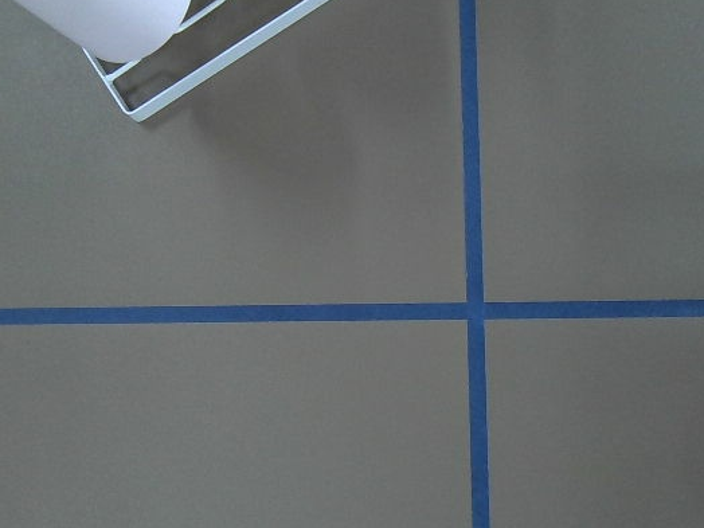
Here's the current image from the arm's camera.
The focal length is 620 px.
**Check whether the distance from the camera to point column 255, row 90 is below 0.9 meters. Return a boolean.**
True

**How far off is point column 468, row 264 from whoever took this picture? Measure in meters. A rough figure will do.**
About 0.37 meters

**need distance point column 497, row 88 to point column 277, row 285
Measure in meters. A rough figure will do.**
About 0.18 meters

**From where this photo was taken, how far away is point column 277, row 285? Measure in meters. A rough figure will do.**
About 0.38 meters

